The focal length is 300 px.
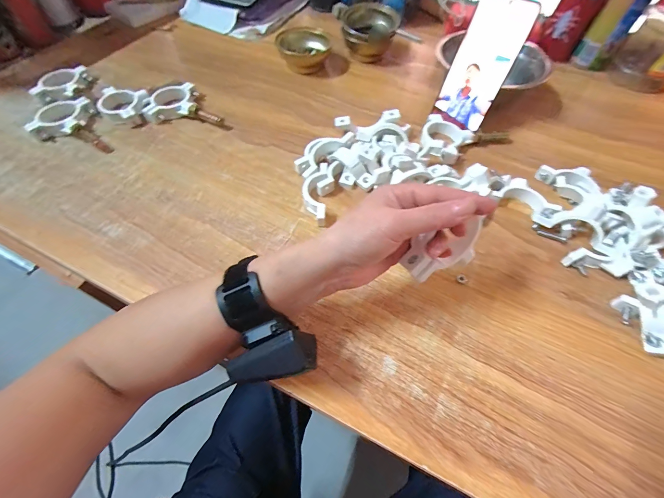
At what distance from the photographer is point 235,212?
1.220 feet

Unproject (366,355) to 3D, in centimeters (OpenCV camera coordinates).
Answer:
(3.2, 9.9, 28.3)

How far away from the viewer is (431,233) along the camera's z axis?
0.768 feet

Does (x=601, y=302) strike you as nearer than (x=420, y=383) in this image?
No

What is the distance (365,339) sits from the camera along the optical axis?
0.290m

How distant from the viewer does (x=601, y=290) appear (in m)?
0.323

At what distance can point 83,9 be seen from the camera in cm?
60.7

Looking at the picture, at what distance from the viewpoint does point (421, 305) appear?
0.310m

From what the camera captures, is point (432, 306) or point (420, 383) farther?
point (432, 306)

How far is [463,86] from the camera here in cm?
43.2

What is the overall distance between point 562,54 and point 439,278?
55.7 cm

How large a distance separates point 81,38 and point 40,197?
0.425 m

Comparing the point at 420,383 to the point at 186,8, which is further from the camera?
the point at 186,8

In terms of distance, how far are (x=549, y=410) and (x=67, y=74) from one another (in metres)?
0.774

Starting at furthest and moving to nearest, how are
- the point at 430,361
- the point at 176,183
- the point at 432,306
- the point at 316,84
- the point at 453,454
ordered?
the point at 316,84, the point at 176,183, the point at 432,306, the point at 430,361, the point at 453,454

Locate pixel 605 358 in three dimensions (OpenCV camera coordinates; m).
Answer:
(0.256, 0.103, 0.285)

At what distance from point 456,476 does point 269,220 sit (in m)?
0.302

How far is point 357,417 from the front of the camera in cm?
25.7

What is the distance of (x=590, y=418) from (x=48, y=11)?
3.343 feet

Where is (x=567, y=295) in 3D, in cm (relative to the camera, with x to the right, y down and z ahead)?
(24.8, 4.9, 31.9)

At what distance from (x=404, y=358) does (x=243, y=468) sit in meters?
0.312

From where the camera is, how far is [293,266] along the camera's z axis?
0.223 m

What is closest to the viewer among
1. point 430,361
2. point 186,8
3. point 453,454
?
point 453,454
